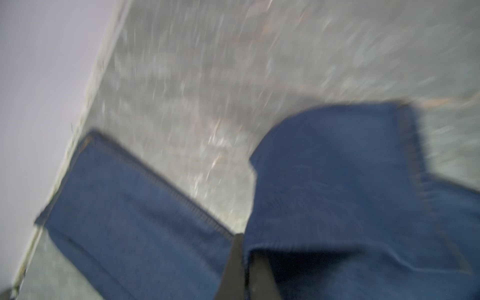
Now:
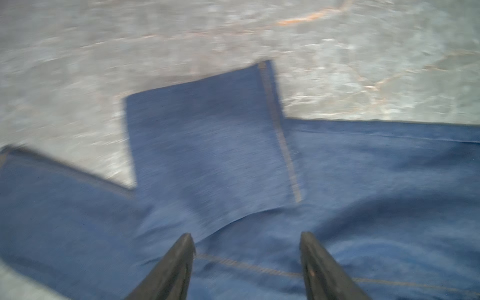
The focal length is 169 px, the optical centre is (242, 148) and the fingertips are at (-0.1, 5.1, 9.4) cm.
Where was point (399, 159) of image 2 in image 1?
out of view
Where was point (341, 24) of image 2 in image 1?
[465, 116]
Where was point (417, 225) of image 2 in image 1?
out of view
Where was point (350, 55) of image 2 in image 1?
[470, 149]
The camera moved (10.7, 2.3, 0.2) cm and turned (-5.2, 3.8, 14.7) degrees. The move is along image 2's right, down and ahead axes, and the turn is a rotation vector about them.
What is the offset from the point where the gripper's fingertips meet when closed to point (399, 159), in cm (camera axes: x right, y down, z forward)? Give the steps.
In image 1: out of view, so can't triangulate
Depth by eye ≈ 20.0 cm
Right of the camera = (x − centre x) × depth ÷ focal length = (399 − 242) × 20.0 ÷ 169 = 18.6 cm
Down from the camera = (y − centre y) × depth ÷ focal length = (159 − 148) × 20.0 ÷ 169 = 1.3 cm
Offset = (right, down, depth) − fingertips = (18.6, 1.3, 20.0) − (-0.1, 5.1, 9.4) = (18.7, -3.8, 10.6) cm
Between the fingers? no
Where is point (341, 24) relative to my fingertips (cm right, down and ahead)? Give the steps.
In image 1: (465, 116)
Lens distortion: small
Corrected for the turn = (465, 116) rotated by (5.2, -3.8, -14.7) degrees = (428, 51)
Disparity in x = 428 − 341 = 87 px
Pixels from centre = 428 − 242 = 186 px
Depth = (focal length × move right − pixels from centre × move ahead) ÷ disparity = (169 × 10.7 − 186 × 0.2) ÷ 87 = (1808.3 − 37.2) ÷ 87 = 1771.1 ÷ 87 = 20.4 cm
Right of the camera ≈ 12.0 cm
Down from the camera ≈ -14.1 cm
Offset = (right, down, depth) − fingertips = (12.0, -14.1, 20.4) − (-0.1, 5.1, 9.4) = (12.1, -19.2, 11.0) cm
Between the fingers? no
